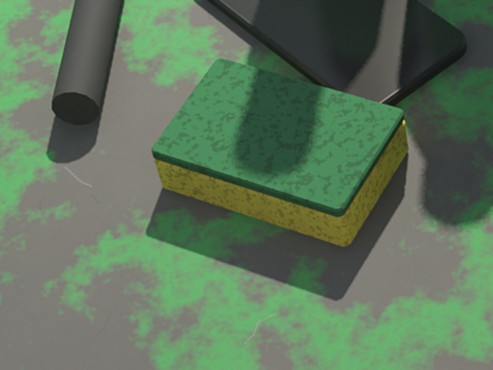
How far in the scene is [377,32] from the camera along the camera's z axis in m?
0.911

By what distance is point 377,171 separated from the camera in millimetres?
836

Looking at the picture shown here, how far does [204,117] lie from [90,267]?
0.091 m

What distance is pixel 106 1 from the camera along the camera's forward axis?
0.940 meters

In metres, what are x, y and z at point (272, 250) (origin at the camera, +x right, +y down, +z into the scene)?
(0.012, 0.031, 0.840)

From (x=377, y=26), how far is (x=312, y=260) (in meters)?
0.148

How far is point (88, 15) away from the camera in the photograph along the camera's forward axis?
0.931 m

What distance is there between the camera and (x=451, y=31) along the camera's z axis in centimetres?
90.3

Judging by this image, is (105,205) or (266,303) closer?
(266,303)

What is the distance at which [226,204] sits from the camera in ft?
2.810

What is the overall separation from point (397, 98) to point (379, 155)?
0.060 metres

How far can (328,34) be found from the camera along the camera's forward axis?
917 mm

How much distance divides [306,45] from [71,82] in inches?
4.82

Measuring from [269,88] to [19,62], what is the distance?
0.520 feet

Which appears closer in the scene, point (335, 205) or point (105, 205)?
point (335, 205)

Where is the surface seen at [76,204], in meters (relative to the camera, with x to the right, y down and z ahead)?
(-0.084, 0.010, 0.880)

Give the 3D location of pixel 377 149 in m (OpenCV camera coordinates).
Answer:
(0.061, -0.017, 0.832)

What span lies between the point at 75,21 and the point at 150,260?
154mm

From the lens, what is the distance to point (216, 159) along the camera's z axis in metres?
0.845

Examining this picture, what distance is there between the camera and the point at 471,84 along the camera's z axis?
888mm
